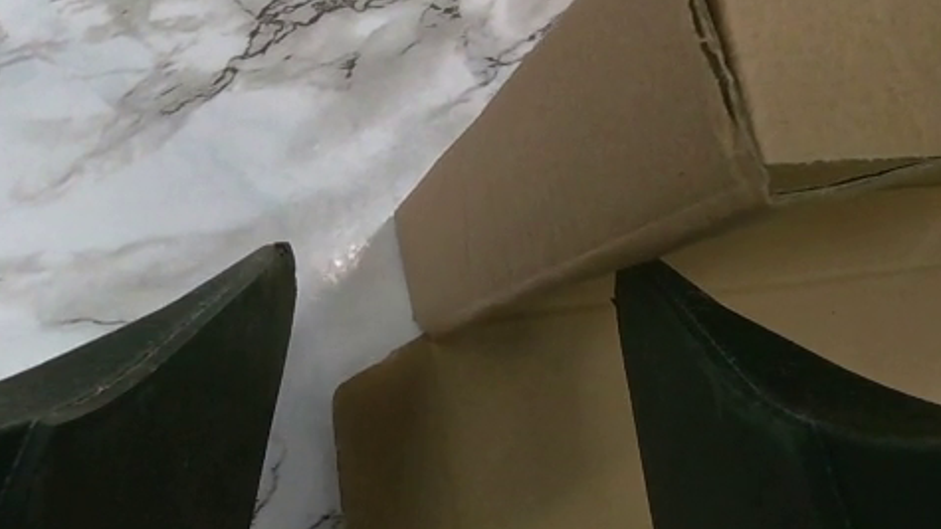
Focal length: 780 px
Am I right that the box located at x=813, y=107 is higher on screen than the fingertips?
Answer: Yes.
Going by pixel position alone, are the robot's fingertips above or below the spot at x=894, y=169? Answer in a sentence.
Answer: In the picture, the robot's fingertips are below the spot at x=894, y=169.
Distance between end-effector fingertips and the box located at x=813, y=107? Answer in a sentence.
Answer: The gap from the gripper tips to the box is around 8.6cm.
